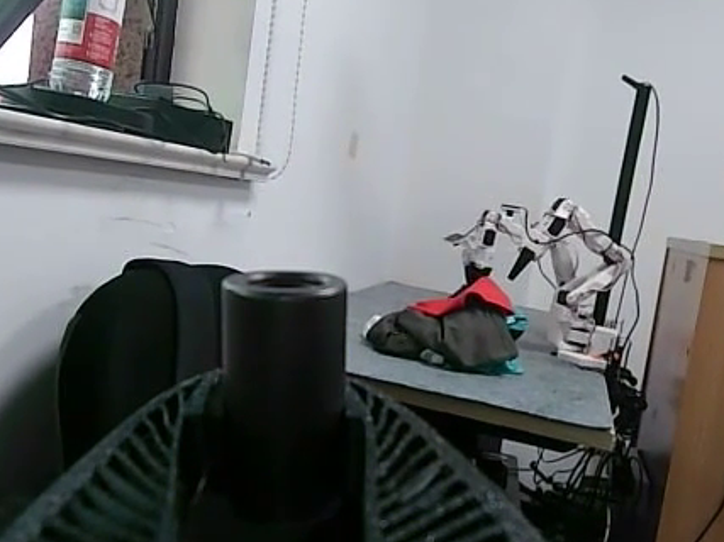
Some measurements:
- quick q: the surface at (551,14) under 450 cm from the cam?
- yes
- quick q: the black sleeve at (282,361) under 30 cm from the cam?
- yes
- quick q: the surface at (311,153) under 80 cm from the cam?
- no
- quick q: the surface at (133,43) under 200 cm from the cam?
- yes
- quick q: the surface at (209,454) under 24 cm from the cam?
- yes
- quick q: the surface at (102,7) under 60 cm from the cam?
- no
